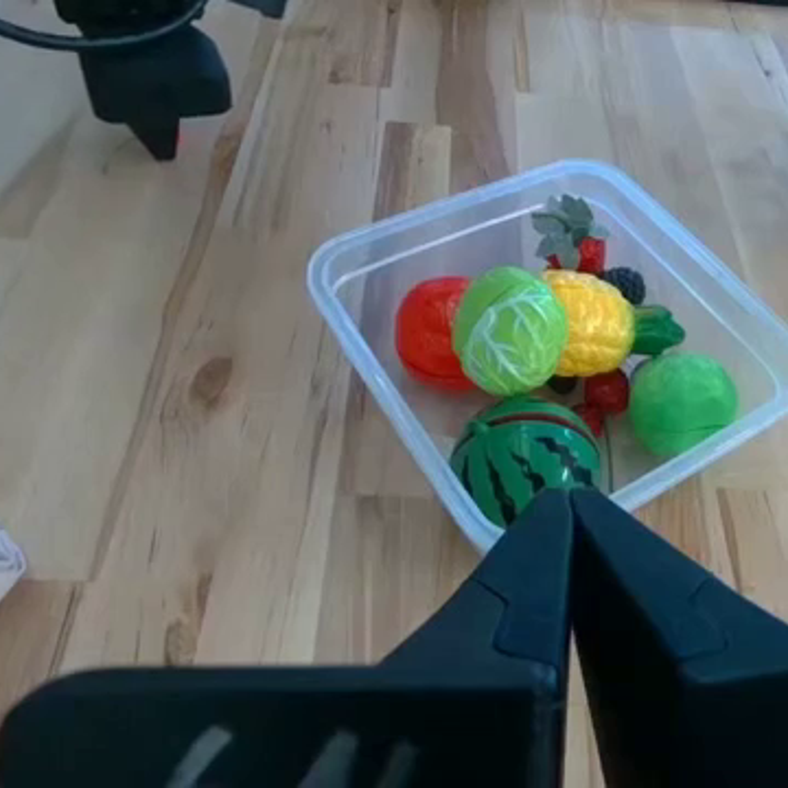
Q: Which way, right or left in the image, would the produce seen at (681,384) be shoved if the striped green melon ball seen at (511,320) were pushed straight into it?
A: right
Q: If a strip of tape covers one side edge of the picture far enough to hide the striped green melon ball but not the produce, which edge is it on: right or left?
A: left
